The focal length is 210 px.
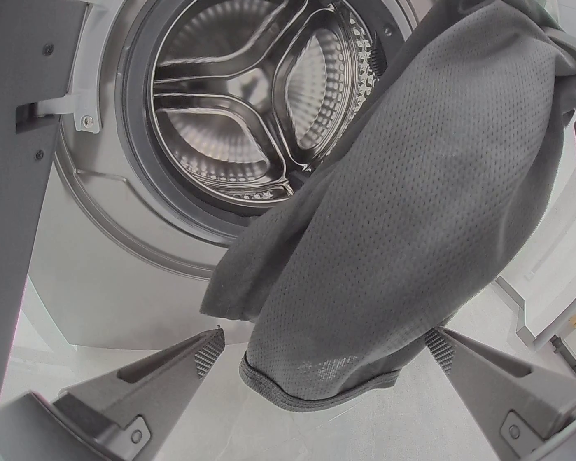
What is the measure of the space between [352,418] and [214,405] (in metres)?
0.297

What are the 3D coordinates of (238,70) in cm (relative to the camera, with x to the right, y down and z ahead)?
(-10.6, -30.6, 35.2)

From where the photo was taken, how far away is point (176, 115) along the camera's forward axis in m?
0.388

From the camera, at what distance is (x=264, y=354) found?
8.2 cm

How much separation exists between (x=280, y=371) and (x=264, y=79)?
475mm

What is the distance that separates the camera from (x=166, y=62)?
31.6 cm

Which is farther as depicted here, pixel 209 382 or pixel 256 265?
pixel 209 382

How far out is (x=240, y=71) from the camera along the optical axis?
1.161 ft

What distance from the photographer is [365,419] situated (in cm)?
37.6

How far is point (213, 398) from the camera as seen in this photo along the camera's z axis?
1.112 feet

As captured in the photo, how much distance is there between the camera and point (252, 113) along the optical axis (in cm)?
42.5

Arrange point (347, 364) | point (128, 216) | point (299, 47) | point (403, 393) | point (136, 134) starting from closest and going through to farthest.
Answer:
point (347, 364) < point (136, 134) < point (128, 216) < point (299, 47) < point (403, 393)

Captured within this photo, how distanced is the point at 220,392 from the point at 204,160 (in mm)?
473

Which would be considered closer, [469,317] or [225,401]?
[225,401]

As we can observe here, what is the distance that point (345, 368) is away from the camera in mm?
68

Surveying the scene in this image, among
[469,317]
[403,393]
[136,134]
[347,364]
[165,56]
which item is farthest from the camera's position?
[469,317]

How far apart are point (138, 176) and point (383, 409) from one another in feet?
2.148

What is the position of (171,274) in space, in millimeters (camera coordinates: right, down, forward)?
(-146, 54, 252)

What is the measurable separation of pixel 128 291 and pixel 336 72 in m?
0.577

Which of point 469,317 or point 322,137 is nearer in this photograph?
point 322,137

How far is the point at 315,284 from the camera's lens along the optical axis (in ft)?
0.221

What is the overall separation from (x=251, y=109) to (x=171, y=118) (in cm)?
17.0

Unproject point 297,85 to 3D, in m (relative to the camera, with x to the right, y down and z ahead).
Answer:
(0.013, -0.317, 0.413)
